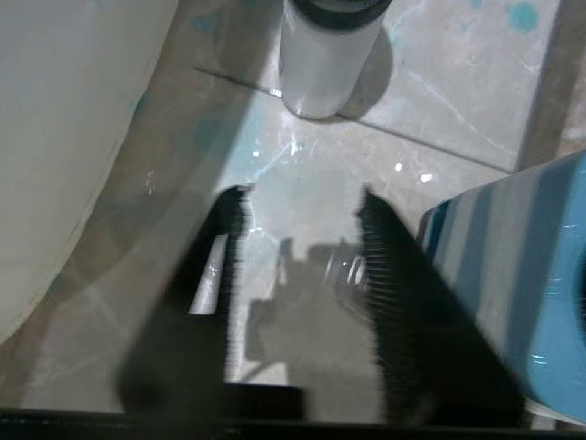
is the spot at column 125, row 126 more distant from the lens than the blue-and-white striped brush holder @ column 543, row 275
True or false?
True
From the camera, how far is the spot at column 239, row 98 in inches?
~13.4 inches
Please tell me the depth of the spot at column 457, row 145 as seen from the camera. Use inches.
~13.5 inches
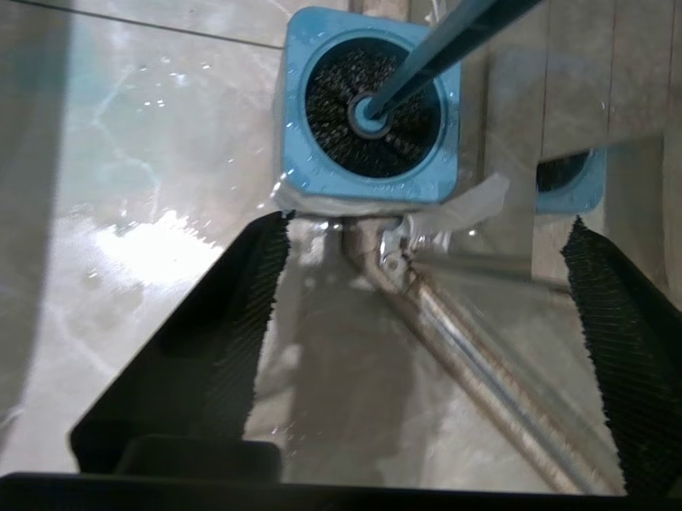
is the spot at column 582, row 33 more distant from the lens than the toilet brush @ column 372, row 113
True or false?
True
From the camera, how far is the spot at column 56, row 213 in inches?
~15.7 inches
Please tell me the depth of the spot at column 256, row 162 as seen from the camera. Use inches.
~16.7 inches
